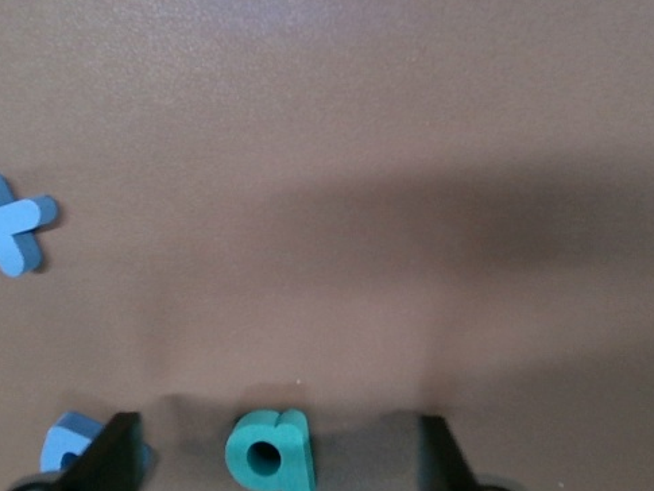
Operator: How far away does the spot at pixel (x=622, y=162) sit from the point where this was shot?
Robot: about 13.1 cm
Operator: How much farther into the scene does the spot at pixel (x=47, y=444) lie than the spot at pixel (x=345, y=198)?
Robot: about 2.1 cm
Operator: So how far away from us is the spot at pixel (x=4, y=354) in this picture?
Robot: about 16.3 cm
